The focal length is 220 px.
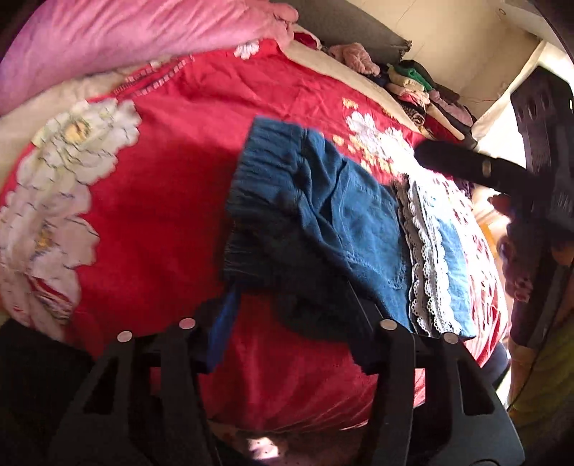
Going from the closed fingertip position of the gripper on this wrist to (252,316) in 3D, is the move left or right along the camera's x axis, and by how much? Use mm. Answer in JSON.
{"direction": "left", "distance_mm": 19}

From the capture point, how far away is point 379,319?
3.09 inches

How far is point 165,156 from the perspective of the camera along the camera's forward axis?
141 mm

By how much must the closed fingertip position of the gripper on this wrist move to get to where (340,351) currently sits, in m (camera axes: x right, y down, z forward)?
(0.038, 0.050, 0.003)

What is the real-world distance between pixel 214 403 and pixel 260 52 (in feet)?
2.054

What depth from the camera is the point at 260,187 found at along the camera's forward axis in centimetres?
10.9

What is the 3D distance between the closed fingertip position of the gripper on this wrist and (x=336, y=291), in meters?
0.033

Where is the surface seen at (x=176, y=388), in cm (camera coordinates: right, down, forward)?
(-3.1, 4.5, 4.4)

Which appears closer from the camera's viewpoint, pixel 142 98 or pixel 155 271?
pixel 155 271

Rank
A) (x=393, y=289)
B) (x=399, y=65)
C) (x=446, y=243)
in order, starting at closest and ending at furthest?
(x=393, y=289) → (x=446, y=243) → (x=399, y=65)

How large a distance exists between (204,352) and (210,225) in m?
0.084

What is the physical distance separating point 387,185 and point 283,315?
0.715ft

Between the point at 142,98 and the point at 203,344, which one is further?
the point at 142,98

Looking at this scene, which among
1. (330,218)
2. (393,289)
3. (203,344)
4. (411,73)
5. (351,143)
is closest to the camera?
(203,344)

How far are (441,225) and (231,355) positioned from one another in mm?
296

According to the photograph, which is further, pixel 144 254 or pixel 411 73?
pixel 411 73

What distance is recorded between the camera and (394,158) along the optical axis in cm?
35.0

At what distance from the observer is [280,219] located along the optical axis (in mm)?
109

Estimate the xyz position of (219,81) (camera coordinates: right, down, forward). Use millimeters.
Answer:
(-88, -196, 237)

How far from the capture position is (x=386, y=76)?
4.801 feet

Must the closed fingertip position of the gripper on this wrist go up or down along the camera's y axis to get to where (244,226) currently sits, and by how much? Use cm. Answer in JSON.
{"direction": "up", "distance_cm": 3.6}

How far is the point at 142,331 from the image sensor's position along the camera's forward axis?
8.6 cm

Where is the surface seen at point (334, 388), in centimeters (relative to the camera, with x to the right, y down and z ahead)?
(3.4, 11.2, 12.3)

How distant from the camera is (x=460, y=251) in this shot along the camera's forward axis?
25.9 centimetres

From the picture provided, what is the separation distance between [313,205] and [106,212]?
129 millimetres

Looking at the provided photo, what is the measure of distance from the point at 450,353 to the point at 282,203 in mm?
100

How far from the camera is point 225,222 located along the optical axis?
0.452ft
